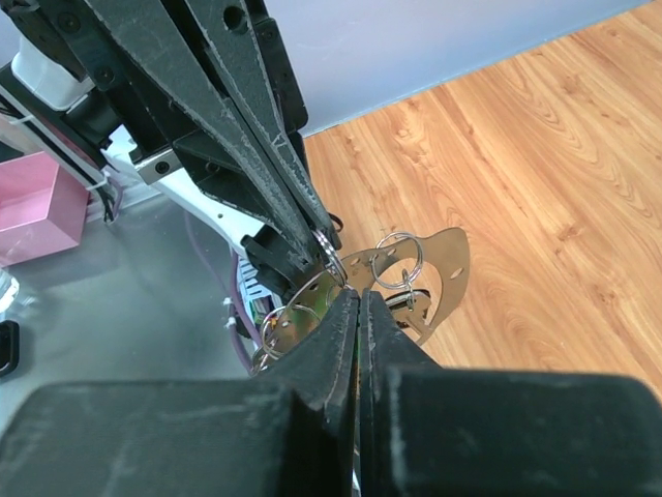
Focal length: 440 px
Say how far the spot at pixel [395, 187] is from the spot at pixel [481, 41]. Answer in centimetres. Approximately 31.6 cm.
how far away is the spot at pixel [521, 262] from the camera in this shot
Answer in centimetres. Approximately 53.1 cm.
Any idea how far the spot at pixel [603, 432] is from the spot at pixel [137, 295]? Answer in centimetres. Approximately 66.3 cm.
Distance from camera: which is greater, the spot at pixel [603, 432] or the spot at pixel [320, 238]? The spot at pixel [320, 238].
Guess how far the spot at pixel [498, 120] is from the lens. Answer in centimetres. Approximately 64.4 cm.
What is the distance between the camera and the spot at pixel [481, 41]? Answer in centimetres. Approximately 71.8 cm.
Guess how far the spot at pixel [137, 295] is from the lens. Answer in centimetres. Approximately 62.6 cm.
